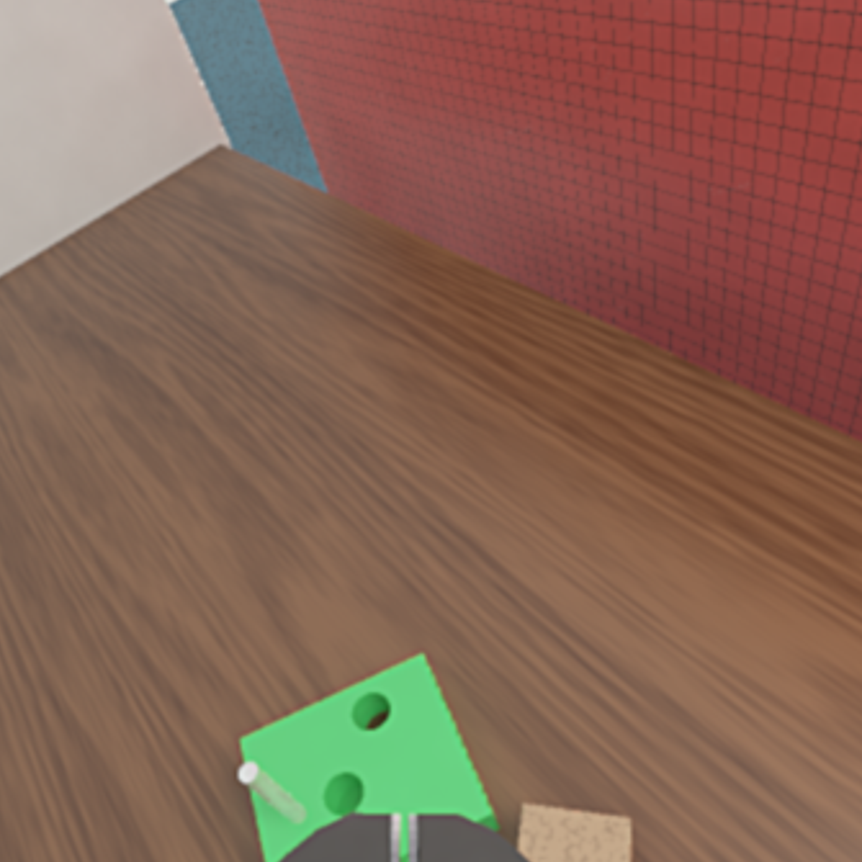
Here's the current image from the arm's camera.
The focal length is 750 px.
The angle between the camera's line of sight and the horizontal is 43 degrees.
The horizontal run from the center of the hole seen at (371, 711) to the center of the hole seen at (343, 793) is 46 mm.
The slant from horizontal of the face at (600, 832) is 0 degrees.
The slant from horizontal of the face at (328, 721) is 0 degrees.
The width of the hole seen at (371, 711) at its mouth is 23 mm.
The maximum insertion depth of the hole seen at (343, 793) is 23 mm.
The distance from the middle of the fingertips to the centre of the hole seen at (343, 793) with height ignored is 157 mm.
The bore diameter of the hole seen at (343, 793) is 23 mm.
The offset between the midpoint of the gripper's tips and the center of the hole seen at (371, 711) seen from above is 183 mm.
